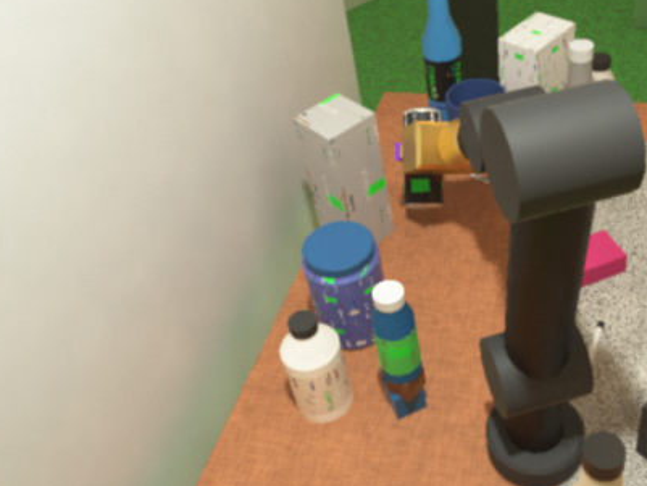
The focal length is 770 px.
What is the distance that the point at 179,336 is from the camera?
0.884 metres

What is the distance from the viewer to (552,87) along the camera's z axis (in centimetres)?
112.1

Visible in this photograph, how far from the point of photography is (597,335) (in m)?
0.866

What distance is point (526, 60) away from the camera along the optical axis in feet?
3.524

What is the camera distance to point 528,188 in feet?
1.476

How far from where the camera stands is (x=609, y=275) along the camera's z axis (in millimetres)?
932

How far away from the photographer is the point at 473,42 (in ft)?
8.757

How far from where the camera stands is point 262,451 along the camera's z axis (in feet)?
2.807

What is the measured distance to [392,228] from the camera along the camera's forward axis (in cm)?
106.7
